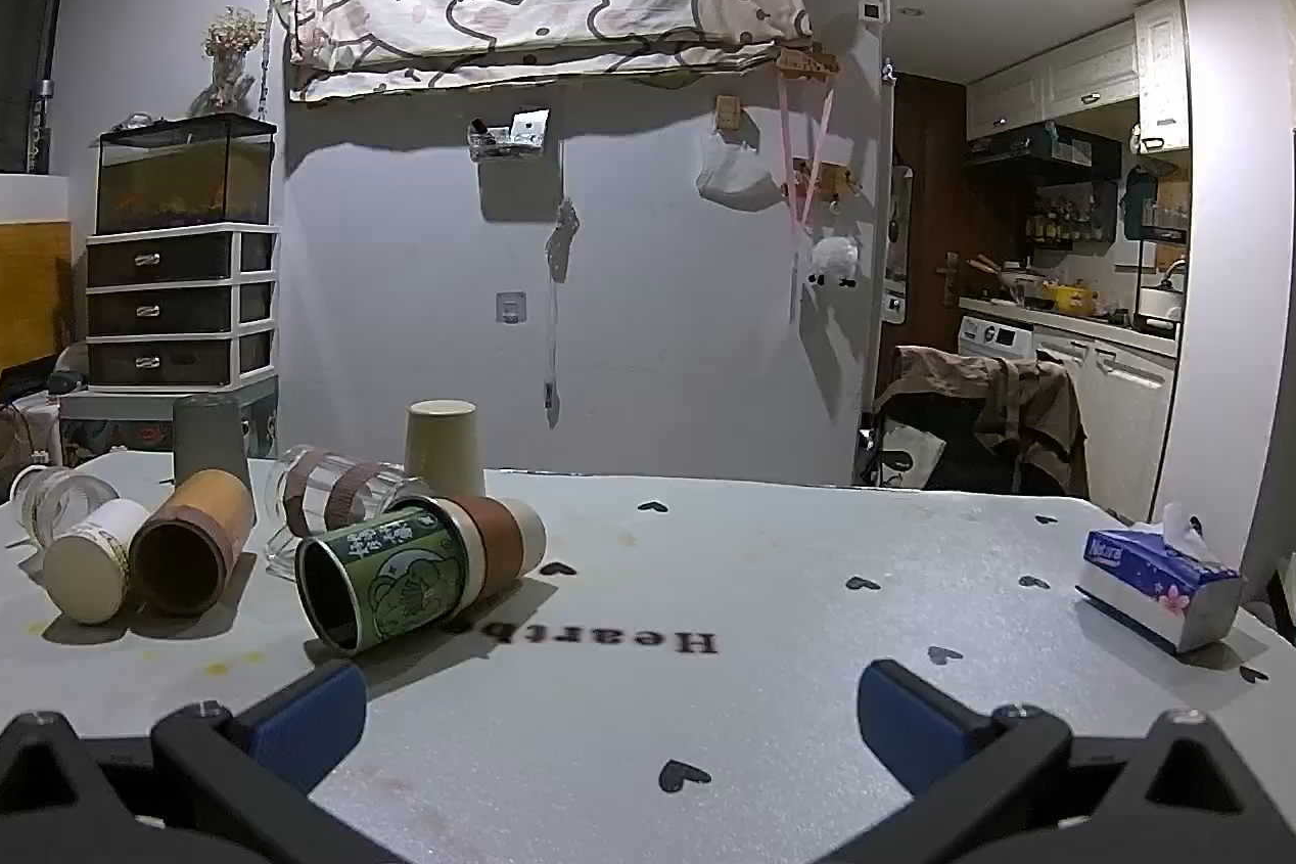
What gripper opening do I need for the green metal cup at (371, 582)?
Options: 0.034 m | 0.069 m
0.069 m

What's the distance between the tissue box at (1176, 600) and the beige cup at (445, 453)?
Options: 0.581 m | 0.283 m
0.581 m

